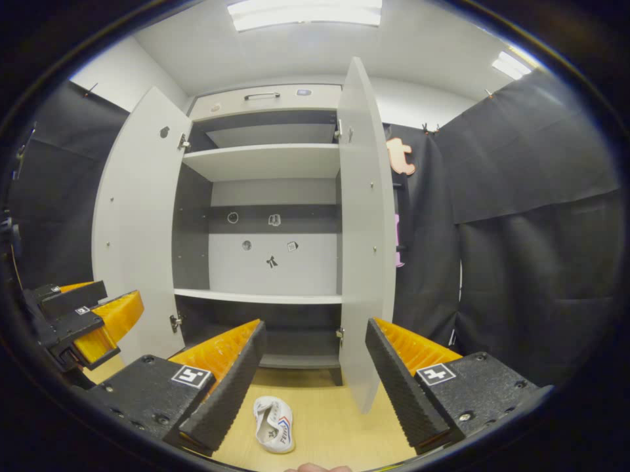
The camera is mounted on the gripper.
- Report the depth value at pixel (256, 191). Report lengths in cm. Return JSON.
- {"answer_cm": 77.4}
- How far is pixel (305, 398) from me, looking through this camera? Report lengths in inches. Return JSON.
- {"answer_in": 15.8}
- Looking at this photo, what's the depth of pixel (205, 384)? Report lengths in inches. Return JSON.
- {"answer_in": 2.2}
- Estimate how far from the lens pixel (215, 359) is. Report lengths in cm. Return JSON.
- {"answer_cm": 8.4}
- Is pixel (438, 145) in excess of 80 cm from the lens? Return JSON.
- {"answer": true}
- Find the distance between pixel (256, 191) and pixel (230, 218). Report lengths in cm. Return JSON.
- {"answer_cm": 15.5}
